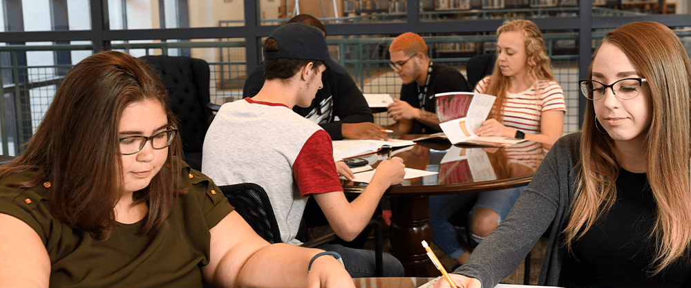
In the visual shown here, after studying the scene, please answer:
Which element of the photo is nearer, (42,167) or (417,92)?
(42,167)

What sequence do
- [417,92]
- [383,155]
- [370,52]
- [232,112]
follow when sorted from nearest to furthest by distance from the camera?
1. [232,112]
2. [383,155]
3. [417,92]
4. [370,52]

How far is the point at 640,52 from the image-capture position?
1.30m

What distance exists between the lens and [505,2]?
4.26m

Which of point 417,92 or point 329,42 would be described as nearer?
point 417,92

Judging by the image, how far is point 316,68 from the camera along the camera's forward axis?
2155 millimetres

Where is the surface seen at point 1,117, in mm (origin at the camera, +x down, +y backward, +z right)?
(-203, -4951, -2588)

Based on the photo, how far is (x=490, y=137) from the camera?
2.93m

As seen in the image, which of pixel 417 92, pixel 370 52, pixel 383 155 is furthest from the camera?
pixel 370 52

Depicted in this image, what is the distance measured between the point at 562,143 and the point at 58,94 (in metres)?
1.09

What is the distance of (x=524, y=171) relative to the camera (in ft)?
7.34

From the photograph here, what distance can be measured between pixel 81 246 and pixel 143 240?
12cm

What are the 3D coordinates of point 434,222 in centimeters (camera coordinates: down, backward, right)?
(35, -289, 39)

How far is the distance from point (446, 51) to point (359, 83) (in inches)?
24.9

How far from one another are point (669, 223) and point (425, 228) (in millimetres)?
1259

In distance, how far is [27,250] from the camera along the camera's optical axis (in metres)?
1.09

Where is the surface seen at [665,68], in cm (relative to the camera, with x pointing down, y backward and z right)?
(-15, -129, 63)

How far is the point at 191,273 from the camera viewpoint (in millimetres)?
1340

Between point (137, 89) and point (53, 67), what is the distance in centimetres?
407

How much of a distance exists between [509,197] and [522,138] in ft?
1.13

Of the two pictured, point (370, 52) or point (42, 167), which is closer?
point (42, 167)

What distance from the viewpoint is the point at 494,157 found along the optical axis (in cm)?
252

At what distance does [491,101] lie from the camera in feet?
9.18
